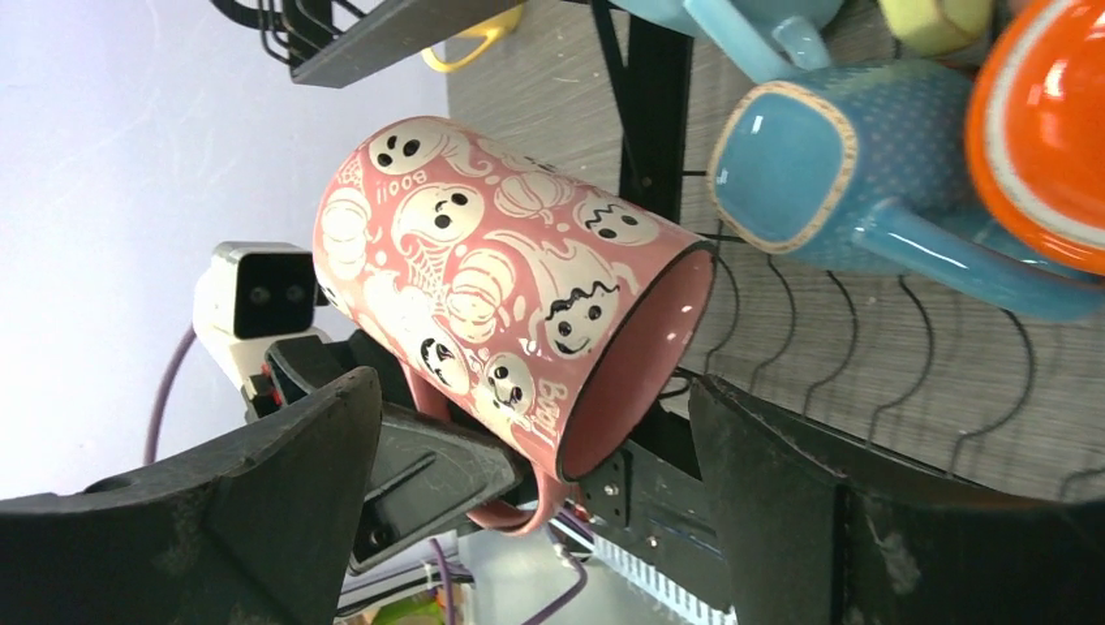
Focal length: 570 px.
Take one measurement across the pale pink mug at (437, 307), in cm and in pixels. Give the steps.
Actual size ~ 12.9 cm
Endpoints: (314, 249), (648, 408)
Size in the image = sqrt((648 - 314)**2 + (408 - 249)**2) = 370 px
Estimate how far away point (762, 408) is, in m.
0.116
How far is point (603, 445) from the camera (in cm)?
19.7
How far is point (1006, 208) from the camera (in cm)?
14.6
